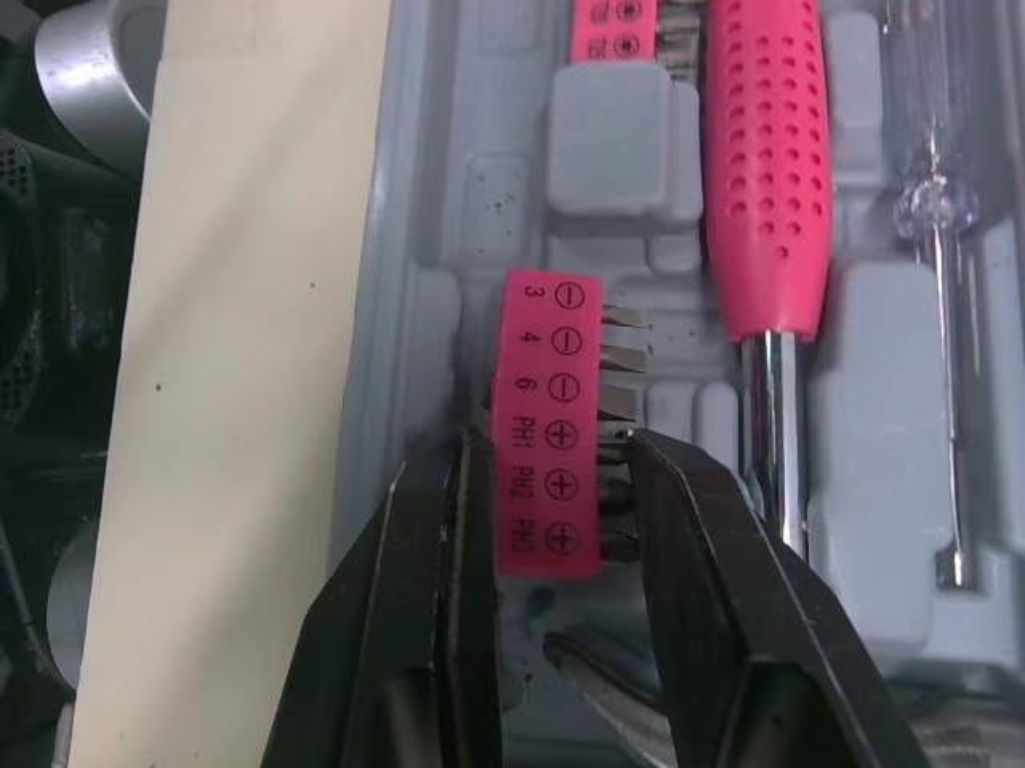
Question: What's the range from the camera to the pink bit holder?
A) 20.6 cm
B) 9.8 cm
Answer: B

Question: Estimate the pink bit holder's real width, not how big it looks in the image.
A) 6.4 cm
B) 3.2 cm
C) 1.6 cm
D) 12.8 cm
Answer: C

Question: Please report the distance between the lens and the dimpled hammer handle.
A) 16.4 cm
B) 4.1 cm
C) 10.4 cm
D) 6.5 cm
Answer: C

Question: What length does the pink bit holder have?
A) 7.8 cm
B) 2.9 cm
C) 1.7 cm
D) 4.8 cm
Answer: D

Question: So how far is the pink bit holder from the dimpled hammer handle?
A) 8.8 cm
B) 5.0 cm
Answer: B

